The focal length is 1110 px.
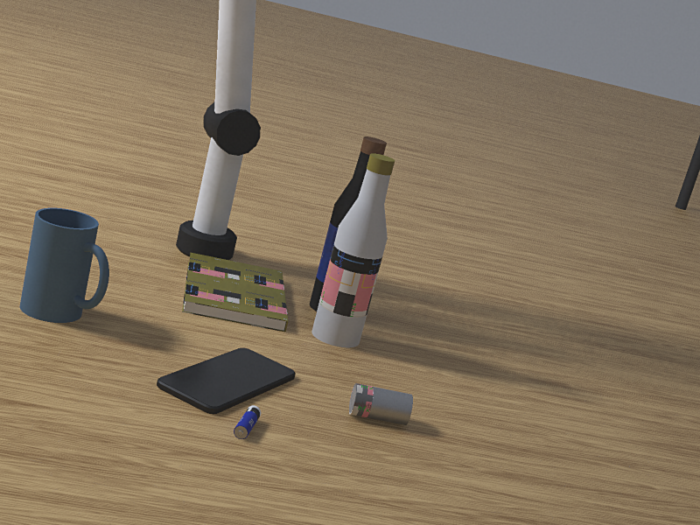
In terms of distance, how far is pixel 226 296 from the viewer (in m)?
1.355

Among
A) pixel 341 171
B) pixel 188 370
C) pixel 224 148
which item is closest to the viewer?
pixel 188 370

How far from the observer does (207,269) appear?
143.3cm

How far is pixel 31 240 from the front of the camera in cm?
118.0

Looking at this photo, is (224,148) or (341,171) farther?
(341,171)

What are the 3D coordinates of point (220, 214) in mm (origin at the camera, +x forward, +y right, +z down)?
(1503, -177, -65)

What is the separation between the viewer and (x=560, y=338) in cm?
157.0

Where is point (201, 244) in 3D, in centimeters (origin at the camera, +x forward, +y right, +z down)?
(149.4, -20.1, -2.4)

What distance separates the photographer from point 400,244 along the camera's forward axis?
1.831m

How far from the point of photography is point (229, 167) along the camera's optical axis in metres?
1.483

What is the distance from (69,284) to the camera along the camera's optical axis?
3.881 ft

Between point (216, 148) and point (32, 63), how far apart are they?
121.7 centimetres

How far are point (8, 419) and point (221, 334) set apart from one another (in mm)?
344

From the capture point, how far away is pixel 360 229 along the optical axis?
1289mm

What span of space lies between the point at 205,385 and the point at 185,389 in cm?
2.7

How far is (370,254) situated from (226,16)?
1.230ft

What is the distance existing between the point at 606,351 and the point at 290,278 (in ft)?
1.509

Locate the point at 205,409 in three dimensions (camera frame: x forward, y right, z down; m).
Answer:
(1.076, -0.141, 0.143)

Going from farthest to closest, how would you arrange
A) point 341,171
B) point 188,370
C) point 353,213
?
point 341,171 > point 353,213 > point 188,370

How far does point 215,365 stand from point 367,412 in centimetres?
16.9

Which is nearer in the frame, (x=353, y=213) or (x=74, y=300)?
(x=74, y=300)

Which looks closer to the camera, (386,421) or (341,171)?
(386,421)

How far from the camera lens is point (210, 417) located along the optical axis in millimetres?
1070
